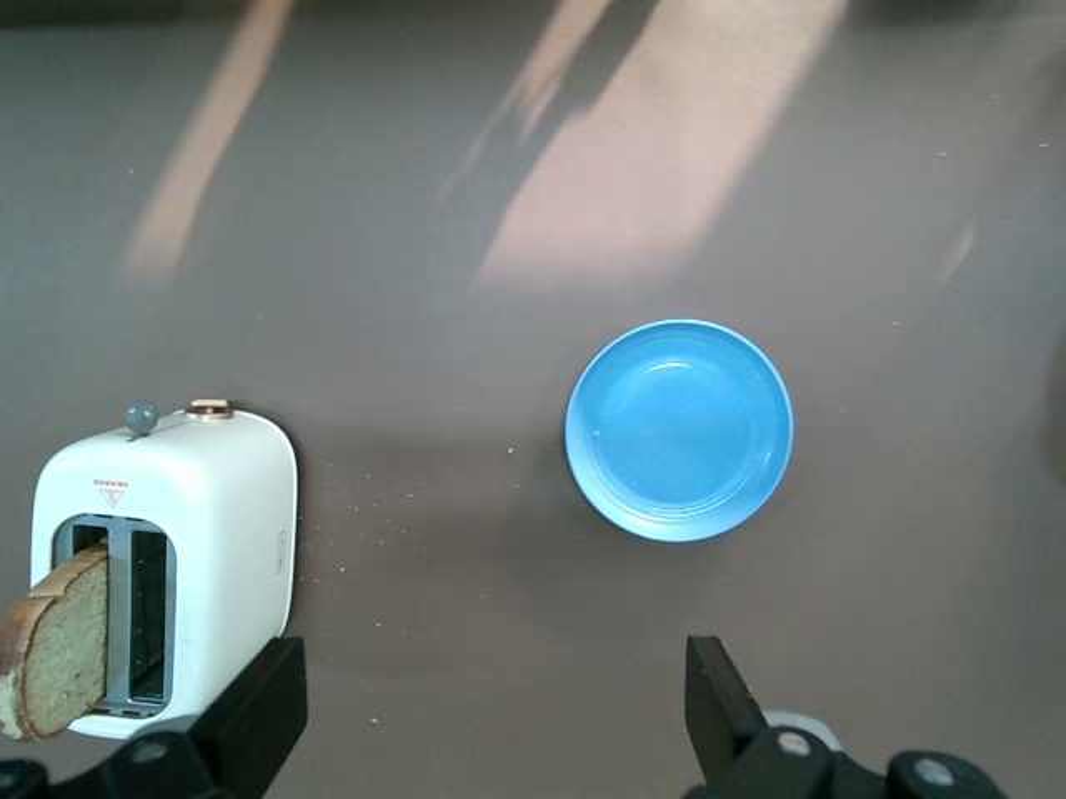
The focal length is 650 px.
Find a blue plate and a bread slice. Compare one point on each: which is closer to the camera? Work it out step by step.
Blue plate: at (678, 415), depth ≈ 58.3 cm
Bread slice: at (54, 633), depth ≈ 40.7 cm
Depths: 40.7 < 58.3
Closer: bread slice
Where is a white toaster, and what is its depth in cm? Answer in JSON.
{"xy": [190, 500], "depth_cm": 44.2}
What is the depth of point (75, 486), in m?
0.440
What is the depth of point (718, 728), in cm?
12.2
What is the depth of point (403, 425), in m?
0.597
